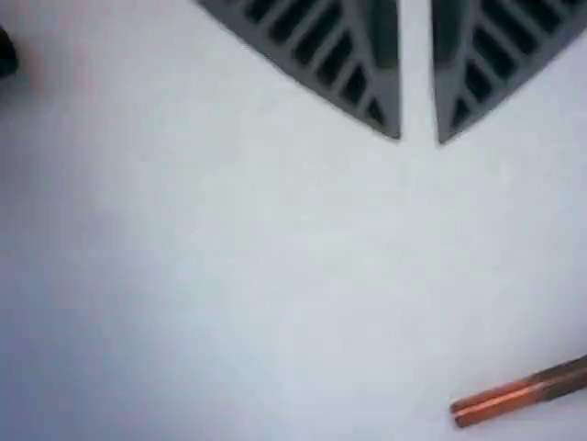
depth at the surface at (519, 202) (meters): 0.28
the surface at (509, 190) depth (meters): 0.28
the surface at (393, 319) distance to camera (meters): 0.28
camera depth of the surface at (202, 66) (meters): 0.27
